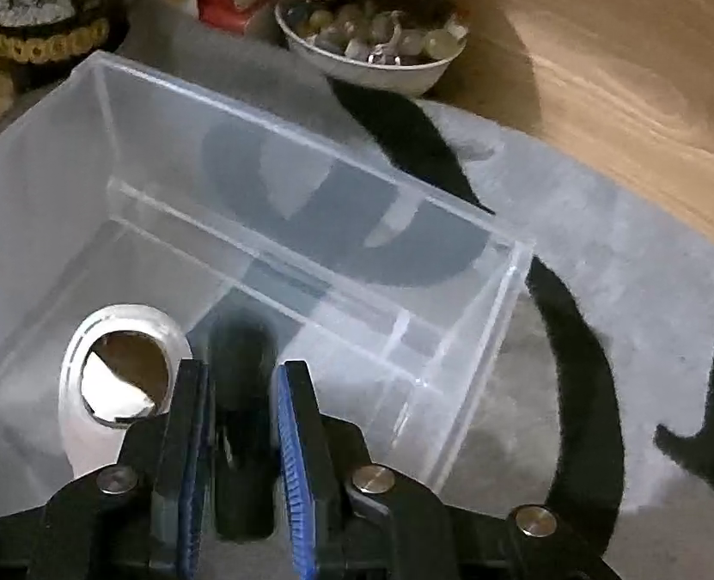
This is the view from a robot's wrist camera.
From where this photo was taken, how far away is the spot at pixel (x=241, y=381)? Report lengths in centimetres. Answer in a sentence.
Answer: It's roughly 12.9cm from the lens.
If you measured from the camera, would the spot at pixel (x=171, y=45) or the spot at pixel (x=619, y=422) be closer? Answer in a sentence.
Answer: The nearer one is the spot at pixel (x=619, y=422).
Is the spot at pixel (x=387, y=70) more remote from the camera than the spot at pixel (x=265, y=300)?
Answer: Yes
